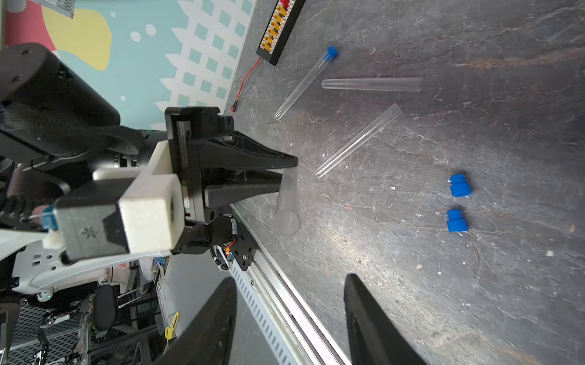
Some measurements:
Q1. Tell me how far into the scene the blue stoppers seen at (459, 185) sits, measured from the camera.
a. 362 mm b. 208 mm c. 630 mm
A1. b. 208 mm

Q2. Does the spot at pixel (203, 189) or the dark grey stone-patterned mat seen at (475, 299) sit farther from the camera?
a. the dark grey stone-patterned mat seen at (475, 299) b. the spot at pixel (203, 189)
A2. a. the dark grey stone-patterned mat seen at (475, 299)

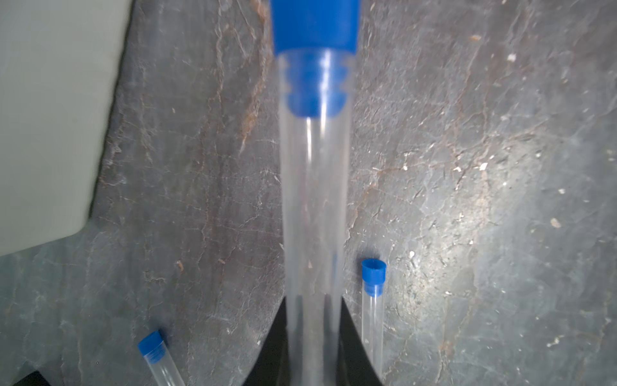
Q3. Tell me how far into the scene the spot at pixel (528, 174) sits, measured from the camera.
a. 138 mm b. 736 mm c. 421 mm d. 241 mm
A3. a. 138 mm

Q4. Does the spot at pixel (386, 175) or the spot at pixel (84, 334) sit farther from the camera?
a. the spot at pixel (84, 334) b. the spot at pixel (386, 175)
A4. a. the spot at pixel (84, 334)

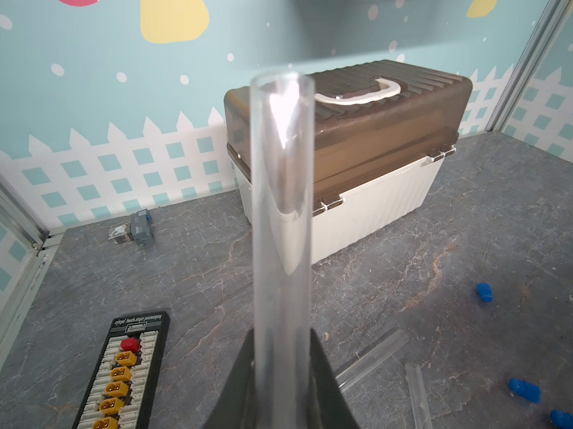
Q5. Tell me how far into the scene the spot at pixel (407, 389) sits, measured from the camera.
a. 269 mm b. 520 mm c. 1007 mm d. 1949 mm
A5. a. 269 mm

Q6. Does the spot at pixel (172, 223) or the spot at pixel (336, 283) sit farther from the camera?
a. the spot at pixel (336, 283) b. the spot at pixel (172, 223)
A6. b. the spot at pixel (172, 223)

